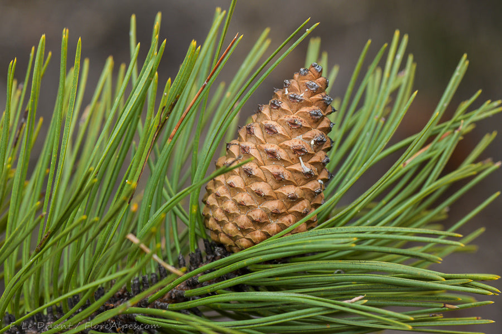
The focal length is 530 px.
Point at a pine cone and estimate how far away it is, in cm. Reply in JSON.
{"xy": [273, 166], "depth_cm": 13.8}
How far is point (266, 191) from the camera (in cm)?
13.7
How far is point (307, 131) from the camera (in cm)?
14.0
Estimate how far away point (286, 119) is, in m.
0.139
